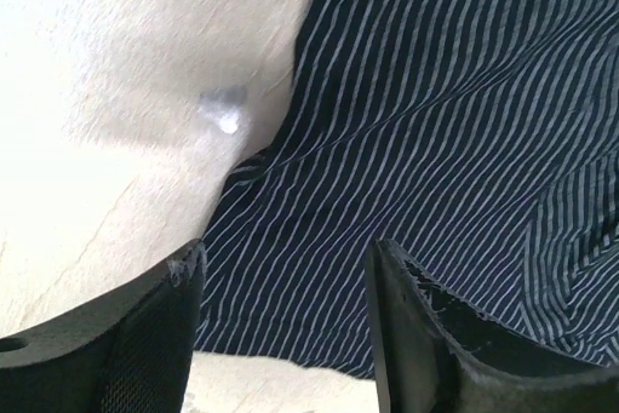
**Question:** Along the gripper's pointing direction, how far is the fingertip plane from the striped cloth near (x=556, y=124)? Use a full sentence.
**Answer:** Depth-wise, along the approach, the striped cloth near (x=556, y=124) lies in front of the fingers by 73 millimeters.

**Question:** is the striped cloth near (x=556, y=124) on the gripper's right side
Yes or no?
**Answer:** Yes

